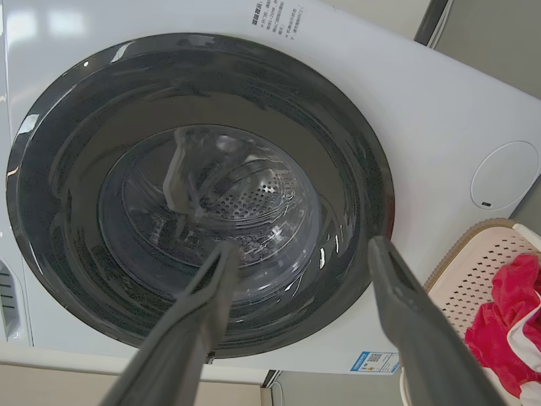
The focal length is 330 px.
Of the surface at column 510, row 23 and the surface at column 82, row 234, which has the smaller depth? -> The surface at column 82, row 234.
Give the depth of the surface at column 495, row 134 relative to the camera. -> 46.0 centimetres.
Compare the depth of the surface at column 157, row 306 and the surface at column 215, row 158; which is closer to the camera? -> The surface at column 215, row 158.
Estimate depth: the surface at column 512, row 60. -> 63.4 centimetres.
